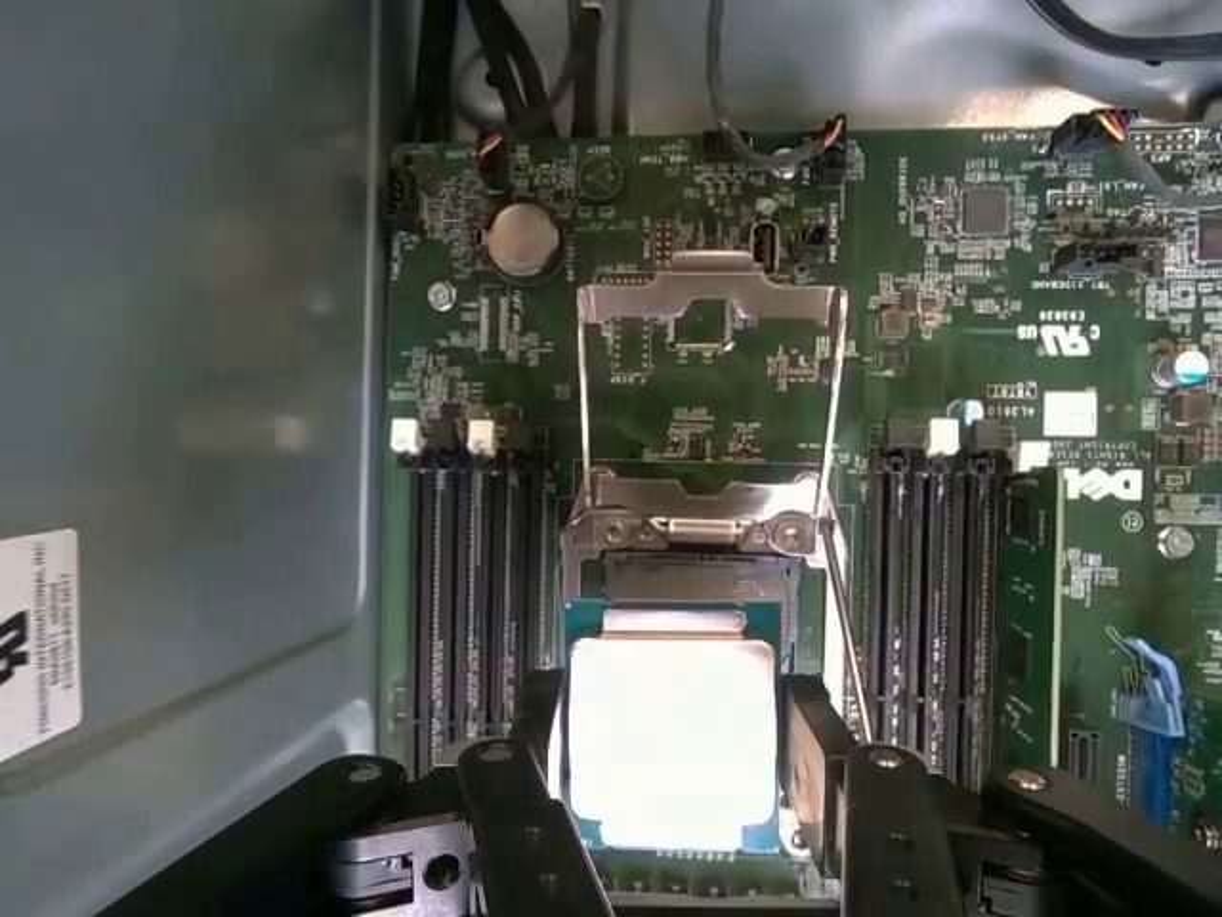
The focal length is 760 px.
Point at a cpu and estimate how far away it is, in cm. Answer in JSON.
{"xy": [671, 711], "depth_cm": 15.3}
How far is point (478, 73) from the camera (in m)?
0.227
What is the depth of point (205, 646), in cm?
14.2
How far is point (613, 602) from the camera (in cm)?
16.1
